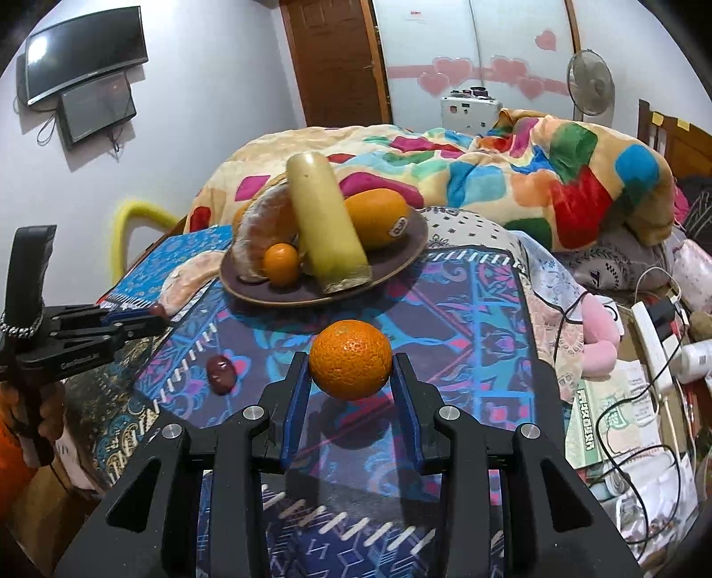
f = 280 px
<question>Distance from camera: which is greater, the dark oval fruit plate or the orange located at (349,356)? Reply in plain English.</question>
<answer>Seen from the camera, of the dark oval fruit plate and the orange located at (349,356) the further one is the dark oval fruit plate.</answer>
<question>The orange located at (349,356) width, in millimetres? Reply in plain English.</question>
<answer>The physical width of the orange located at (349,356) comes out to 34mm.</answer>
